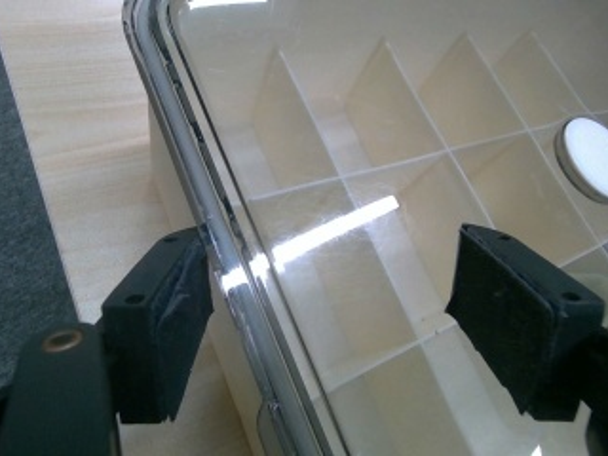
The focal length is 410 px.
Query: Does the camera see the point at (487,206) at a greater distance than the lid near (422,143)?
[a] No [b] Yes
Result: [b]
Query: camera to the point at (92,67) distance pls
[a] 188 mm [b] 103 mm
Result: [a]
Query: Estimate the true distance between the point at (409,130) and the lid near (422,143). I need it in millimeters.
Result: 10 mm
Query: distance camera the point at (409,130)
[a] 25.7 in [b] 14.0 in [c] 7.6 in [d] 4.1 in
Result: [c]
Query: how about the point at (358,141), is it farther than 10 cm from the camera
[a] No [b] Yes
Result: [b]
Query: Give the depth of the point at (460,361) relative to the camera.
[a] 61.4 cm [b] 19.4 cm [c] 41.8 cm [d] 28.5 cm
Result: [b]
